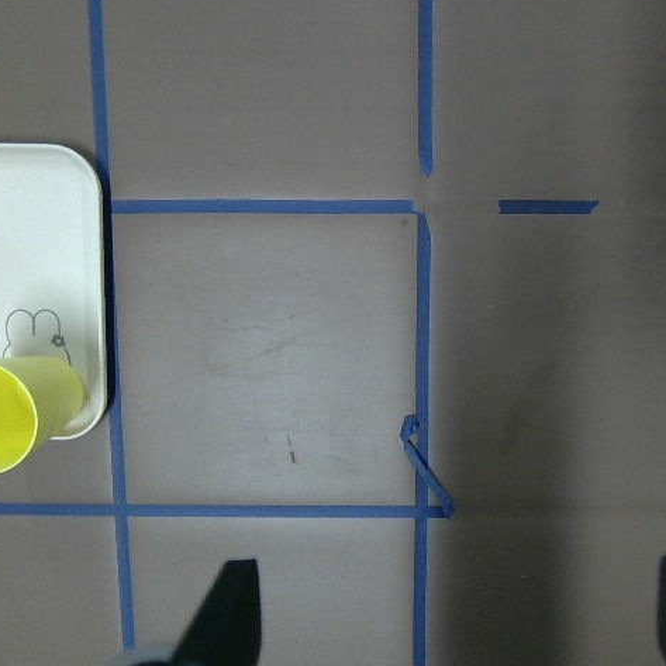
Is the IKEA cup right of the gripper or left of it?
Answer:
left
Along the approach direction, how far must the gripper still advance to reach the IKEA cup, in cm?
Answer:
26.4
